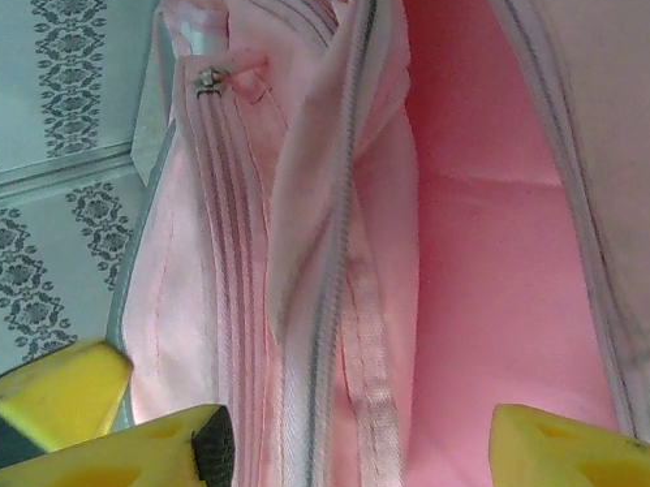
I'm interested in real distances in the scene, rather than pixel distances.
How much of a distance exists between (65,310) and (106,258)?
94mm

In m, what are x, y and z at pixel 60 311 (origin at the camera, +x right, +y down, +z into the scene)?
(-0.375, 0.097, 0.751)

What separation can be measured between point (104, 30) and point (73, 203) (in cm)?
32.0

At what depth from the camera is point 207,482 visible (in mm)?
84

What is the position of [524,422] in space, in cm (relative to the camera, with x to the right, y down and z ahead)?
(3.1, 2.8, 7.9)

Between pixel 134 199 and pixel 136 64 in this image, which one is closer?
pixel 136 64

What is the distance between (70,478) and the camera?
7.2 cm

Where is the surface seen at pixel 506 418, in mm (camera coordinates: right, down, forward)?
(30, 29, 82)

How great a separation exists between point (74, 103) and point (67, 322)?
305mm

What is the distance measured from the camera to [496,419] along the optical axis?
0.283 ft

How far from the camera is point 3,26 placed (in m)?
0.510

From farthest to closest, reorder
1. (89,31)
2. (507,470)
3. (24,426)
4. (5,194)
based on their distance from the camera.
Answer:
(5,194) → (89,31) → (24,426) → (507,470)

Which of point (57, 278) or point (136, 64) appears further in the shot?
point (57, 278)

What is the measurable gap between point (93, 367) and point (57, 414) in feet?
0.060

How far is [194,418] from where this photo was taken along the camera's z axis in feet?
0.279

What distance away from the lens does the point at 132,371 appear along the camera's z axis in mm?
193

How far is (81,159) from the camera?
0.804 m

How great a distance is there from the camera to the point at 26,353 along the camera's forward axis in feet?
2.354

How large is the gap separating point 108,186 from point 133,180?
3.9 cm

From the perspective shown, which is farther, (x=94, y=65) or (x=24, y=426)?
(x=94, y=65)

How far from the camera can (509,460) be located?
0.080 m

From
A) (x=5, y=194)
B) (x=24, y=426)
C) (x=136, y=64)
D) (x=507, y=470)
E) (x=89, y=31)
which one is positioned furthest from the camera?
(x=5, y=194)

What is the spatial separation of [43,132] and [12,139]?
0.038 metres
